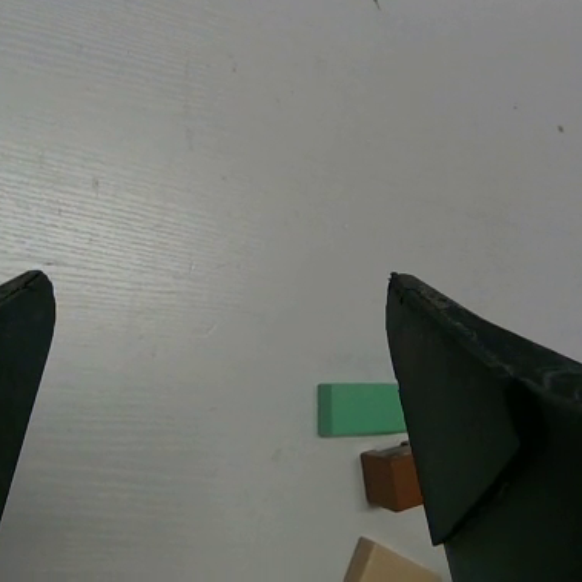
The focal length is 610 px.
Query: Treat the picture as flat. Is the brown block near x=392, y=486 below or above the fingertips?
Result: The brown block near x=392, y=486 appears below the fingertips in the picture.
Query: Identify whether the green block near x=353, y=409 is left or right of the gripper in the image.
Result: From what I can see, right.
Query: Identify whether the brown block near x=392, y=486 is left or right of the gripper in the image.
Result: From what I can see, right.
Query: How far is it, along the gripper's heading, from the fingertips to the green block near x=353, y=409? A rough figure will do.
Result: The green block near x=353, y=409: 0.06 m.
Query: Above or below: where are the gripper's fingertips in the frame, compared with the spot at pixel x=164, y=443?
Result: The gripper's fingertips appear above the spot at pixel x=164, y=443 in the frame.
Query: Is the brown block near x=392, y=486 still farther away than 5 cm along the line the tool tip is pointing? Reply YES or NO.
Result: NO.
